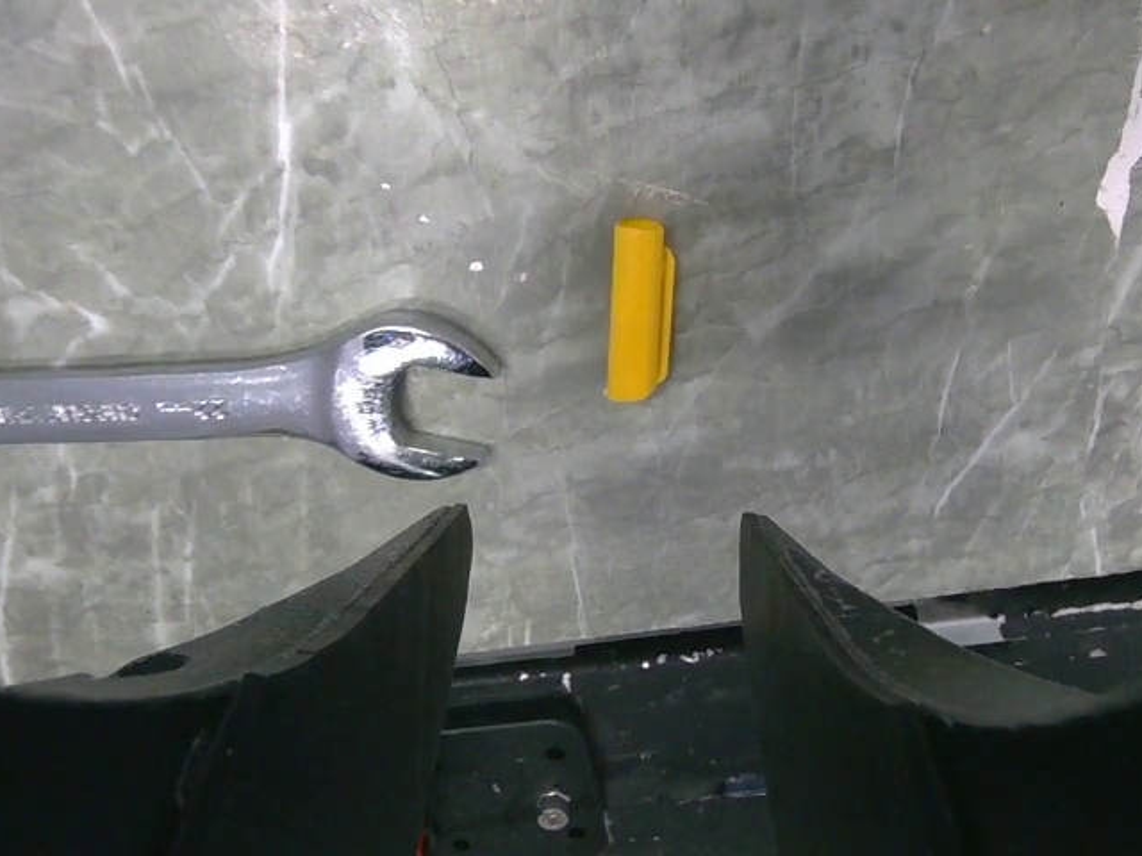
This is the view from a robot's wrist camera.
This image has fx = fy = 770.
Q: So how far is the yellow marker at (639, 259) from the steel wrench at (318, 393) (inches)? A rough figure will do.
A: Approx. 3 inches
